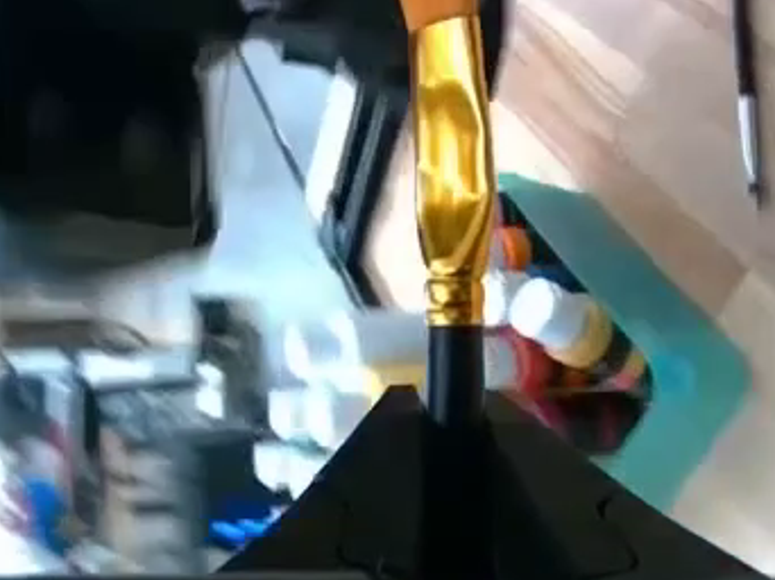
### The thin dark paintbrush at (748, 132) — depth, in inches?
Approximately 13.3 inches

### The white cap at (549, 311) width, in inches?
Approximately 1.3 inches

